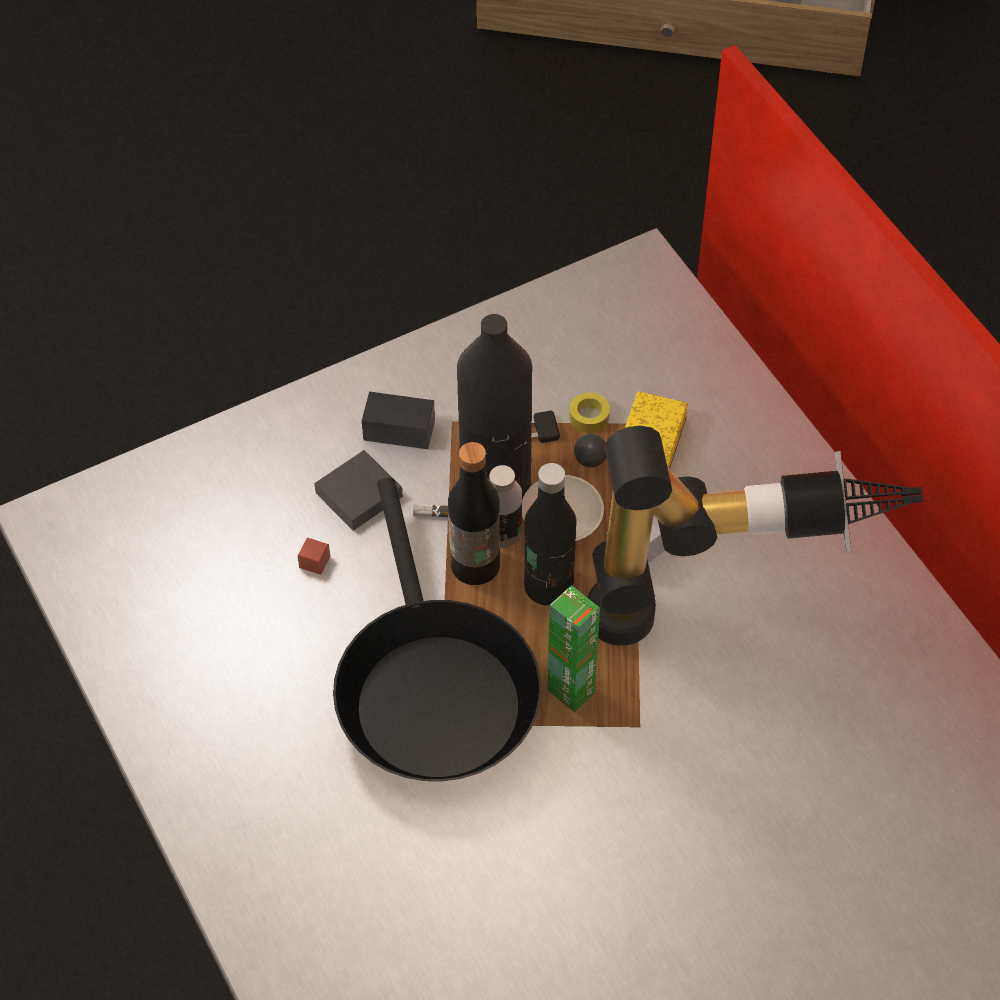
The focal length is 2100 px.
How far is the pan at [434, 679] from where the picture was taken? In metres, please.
Roughly 2.47 metres.

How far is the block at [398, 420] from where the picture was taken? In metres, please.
Roughly 2.64 metres.

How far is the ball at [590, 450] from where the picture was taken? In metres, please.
Roughly 2.61 metres.

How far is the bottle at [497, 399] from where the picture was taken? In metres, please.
Roughly 2.42 metres.

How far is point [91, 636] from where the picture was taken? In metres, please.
Roughly 2.51 metres.

